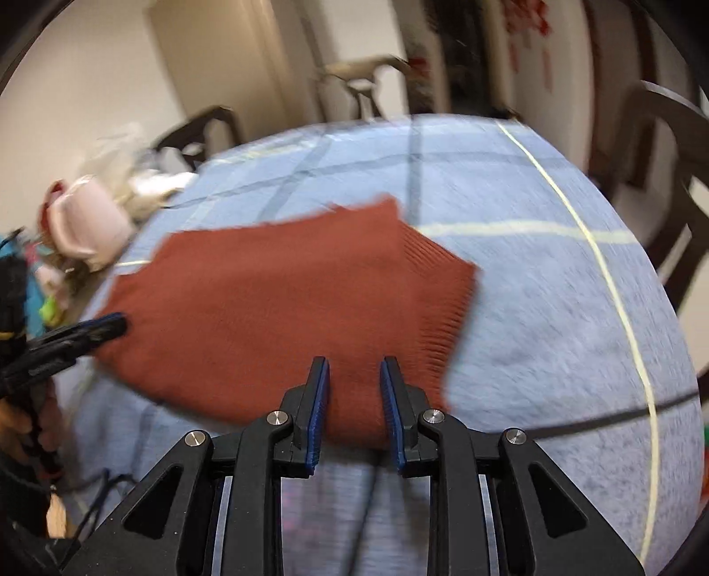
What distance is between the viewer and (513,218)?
0.20m

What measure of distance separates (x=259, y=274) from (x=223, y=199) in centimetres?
27.1

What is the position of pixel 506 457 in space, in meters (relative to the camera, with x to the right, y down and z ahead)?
(0.043, 0.045, 0.058)

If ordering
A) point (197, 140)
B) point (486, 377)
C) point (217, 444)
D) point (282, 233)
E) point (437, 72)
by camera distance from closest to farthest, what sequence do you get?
point (217, 444)
point (486, 377)
point (282, 233)
point (197, 140)
point (437, 72)

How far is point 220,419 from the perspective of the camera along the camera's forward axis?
13.5 cm

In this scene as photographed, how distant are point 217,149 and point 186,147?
0.399ft

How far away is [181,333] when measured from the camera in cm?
17.3

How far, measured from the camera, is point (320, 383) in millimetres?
100

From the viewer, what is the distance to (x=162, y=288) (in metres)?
0.22

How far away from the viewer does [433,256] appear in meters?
0.17

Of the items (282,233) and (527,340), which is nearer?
(527,340)

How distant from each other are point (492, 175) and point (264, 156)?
42.9 cm

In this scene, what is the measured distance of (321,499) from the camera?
103mm

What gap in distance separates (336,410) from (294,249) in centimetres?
13.4

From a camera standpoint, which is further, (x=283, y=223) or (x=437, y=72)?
(x=437, y=72)

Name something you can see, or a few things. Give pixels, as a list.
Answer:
- pink kettle [84, 222]

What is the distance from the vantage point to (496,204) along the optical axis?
21.2cm

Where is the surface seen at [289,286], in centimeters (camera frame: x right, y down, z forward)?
(-4.1, -0.8, 17.7)
